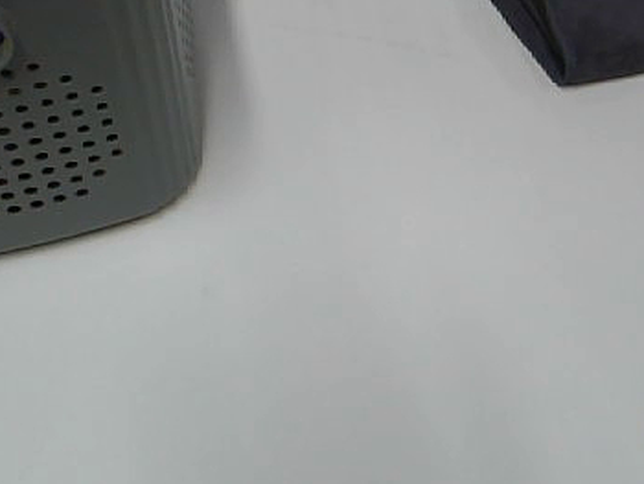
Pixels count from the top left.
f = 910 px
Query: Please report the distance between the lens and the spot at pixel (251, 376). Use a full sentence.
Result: The depth of the spot at pixel (251, 376) is 0.393 m.
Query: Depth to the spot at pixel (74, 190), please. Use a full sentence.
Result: The spot at pixel (74, 190) sits 0.406 m from the camera.
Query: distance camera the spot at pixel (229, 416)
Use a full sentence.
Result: The depth of the spot at pixel (229, 416) is 0.383 m.
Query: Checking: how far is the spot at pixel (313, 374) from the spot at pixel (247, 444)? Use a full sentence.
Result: The straight-line distance between the spot at pixel (313, 374) and the spot at pixel (247, 444) is 0.040 m.
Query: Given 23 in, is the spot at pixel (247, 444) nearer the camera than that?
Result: yes
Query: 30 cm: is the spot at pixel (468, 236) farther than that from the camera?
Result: yes
